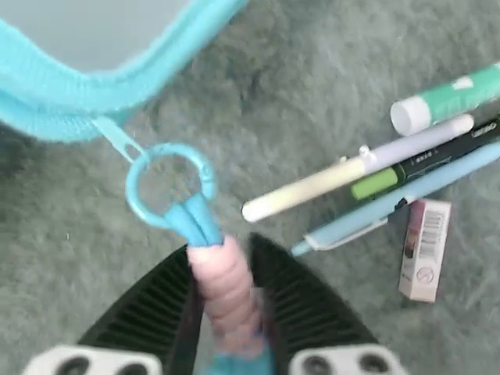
What would the small pink box measure tip to tip? -> 5.9 cm
Estimate the real-world distance between the green-and-black marker located at <414, 166> and the pale pen located at <351, 176>. -> 3.7 cm
